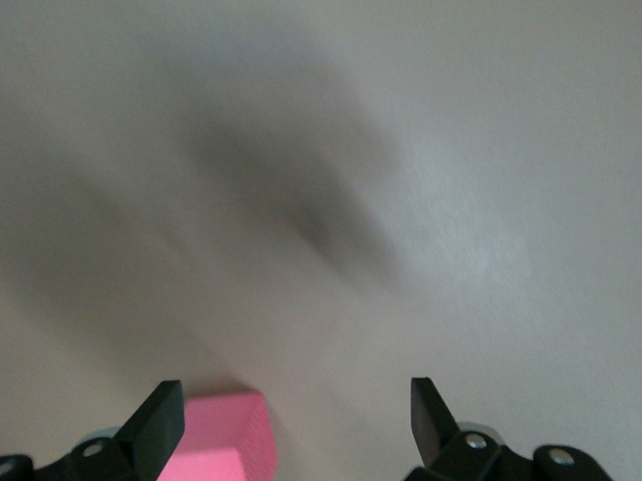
Should you shift left or right to be lined up with the pink block?

left

How far does the TCP still need to travel forward to reach the level of the pink block? I need it in millimeters. No need to be exact. Just the number.

71

